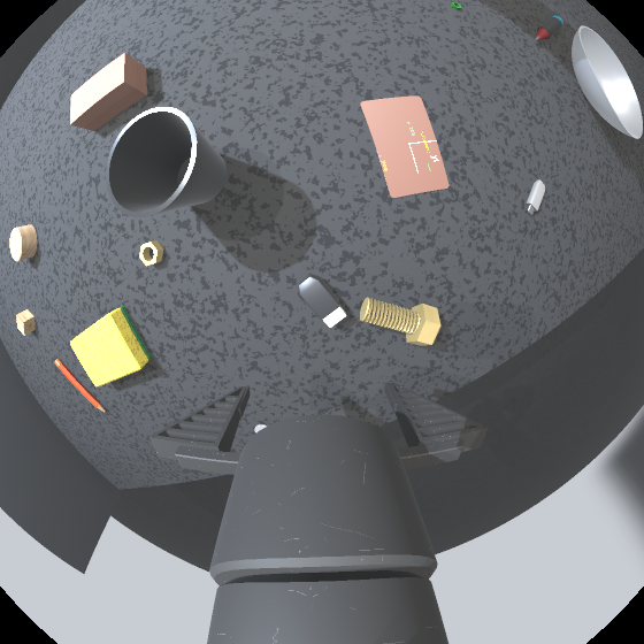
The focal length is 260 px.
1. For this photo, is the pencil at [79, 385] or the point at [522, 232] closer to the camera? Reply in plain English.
Looking at the pencil at [79, 385] and the point at [522, 232], the camera sits closer to the point at [522, 232].
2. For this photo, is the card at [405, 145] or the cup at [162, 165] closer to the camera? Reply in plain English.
Looking at the card at [405, 145] and the cup at [162, 165], the camera sits closer to the cup.
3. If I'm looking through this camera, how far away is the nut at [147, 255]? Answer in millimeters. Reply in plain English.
Measured from the camera, the nut at [147, 255] is 189 millimeters away.
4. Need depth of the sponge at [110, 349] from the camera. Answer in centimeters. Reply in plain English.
The z-distance from the camera to the sponge at [110, 349] is 20 centimeters.
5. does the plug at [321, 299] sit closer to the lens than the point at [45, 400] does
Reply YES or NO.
YES
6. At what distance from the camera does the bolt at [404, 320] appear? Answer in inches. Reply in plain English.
From where the picture was taken, the bolt at [404, 320] is about 8 inches away.
